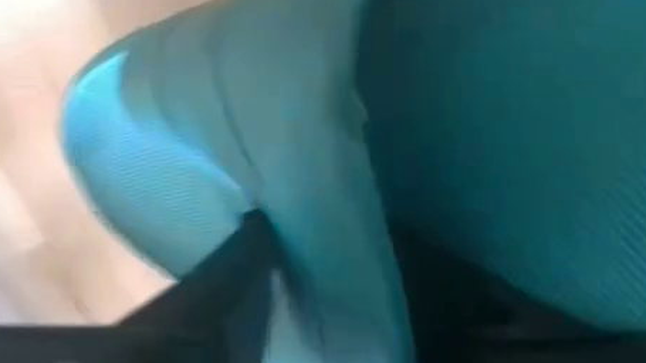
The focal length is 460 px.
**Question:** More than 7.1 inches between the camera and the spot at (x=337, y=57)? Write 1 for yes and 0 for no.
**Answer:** 0

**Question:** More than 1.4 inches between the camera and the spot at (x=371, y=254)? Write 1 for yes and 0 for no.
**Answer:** 1

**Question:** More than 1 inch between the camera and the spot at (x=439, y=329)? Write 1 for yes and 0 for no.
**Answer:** 1

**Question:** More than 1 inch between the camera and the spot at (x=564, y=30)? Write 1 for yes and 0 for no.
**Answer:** 1

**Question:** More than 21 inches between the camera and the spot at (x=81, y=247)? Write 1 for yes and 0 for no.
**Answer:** 0

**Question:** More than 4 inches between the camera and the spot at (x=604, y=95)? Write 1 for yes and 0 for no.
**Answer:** 0

